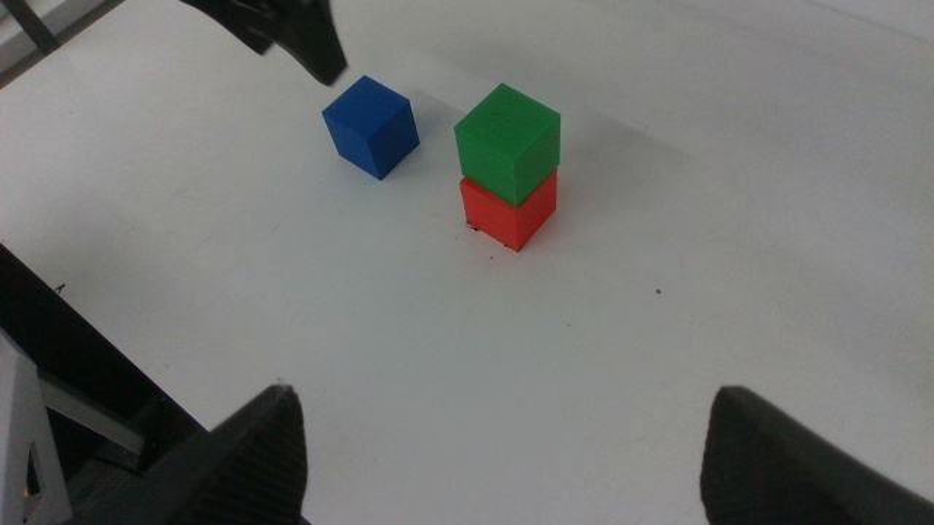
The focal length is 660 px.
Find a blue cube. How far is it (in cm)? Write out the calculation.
Position in the image: (368, 117)
Opposite edges: (343, 95), (403, 157)
Size in pixels = √((403 − 343)² + (157 − 95)²) = 86 px
Real size ≈ 6.6 cm
Depth = focal length × real size / size in pixels = 660 × 6.6 / 86 = 50.7 cm
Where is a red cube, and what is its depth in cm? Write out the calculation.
Position in the image: (507, 223)
Opposite edges: (466, 216), (555, 209)
Size in pixels = √((555 − 466)² + (216 − 209)²) = 89 px
Real size ≈ 6.6 cm
Depth = focal length × real size / size in pixels = 660 × 6.6 / 89 = 48.9 cm
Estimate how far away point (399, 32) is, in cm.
63.0
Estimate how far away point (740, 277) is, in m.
0.46
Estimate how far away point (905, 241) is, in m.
0.47
